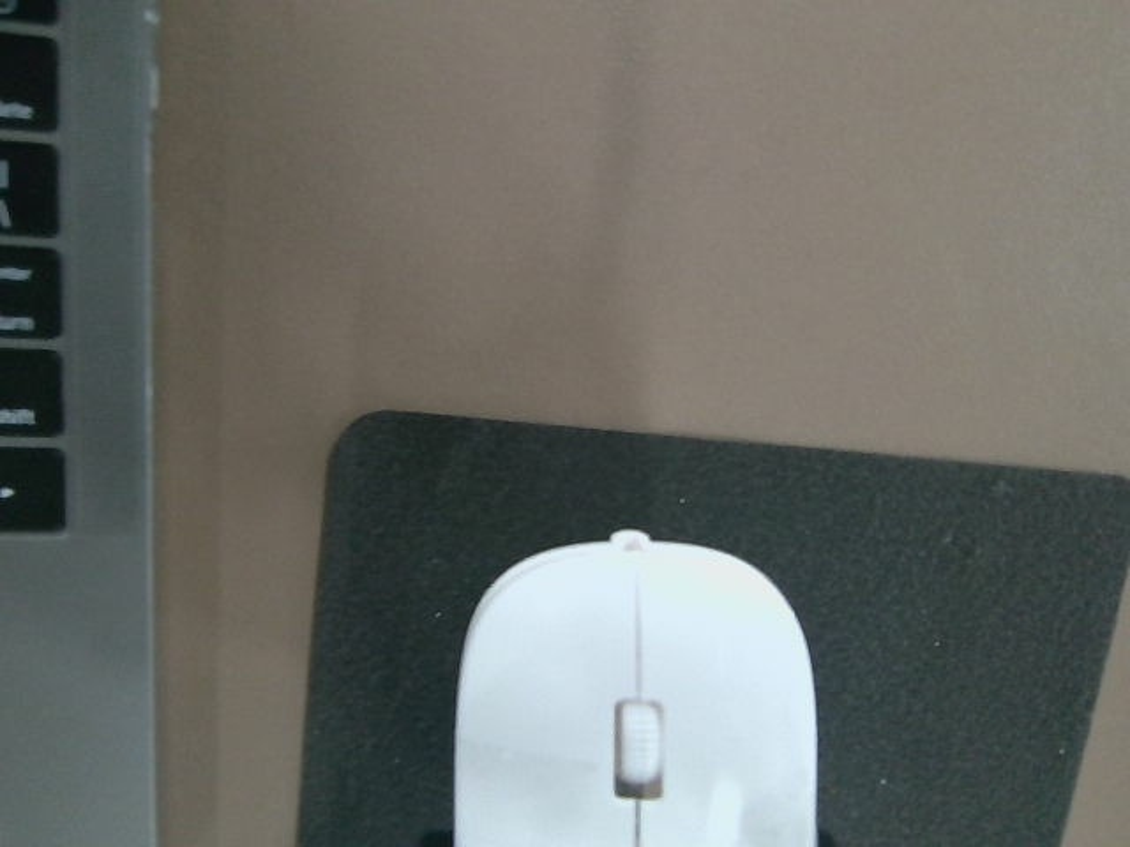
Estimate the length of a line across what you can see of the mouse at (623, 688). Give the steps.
Actual size ≈ 5.4 cm
Edges: (458, 688), (813, 688)
Size in pixels = 813 − 458 = 355 px
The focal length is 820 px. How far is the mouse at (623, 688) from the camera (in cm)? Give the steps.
Depth = focal length × actual size / size in pixels = 820 × 5.4 / 355 = 12.5 cm
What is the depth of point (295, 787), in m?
0.186
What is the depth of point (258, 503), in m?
0.173
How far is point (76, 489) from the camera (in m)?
0.159
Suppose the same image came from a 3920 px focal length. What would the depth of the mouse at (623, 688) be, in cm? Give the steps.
Depth = focal length × actual size / size in pixels = 3920 × 5.4 / 355 = 59.6 cm
